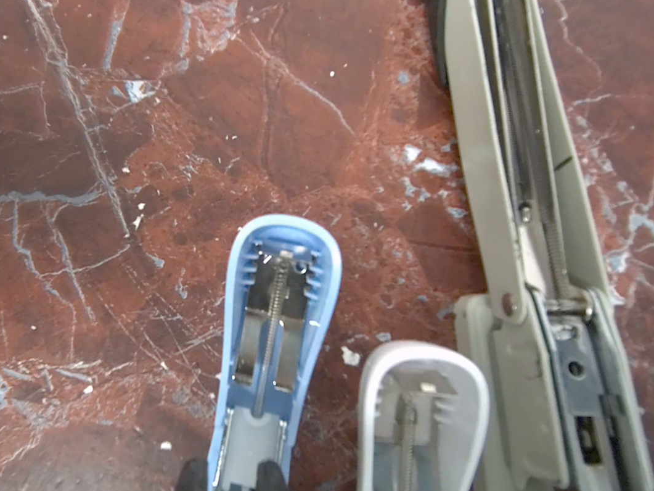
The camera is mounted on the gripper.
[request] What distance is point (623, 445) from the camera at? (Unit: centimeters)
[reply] Approximately 12.2cm.
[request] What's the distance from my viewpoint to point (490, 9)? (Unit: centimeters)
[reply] Approximately 15.1cm.
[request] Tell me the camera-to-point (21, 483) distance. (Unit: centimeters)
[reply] Approximately 11.2cm.
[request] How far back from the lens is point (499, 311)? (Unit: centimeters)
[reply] Approximately 13.6cm.
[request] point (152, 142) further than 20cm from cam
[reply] No.
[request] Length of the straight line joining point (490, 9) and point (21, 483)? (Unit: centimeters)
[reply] Approximately 20.7cm.
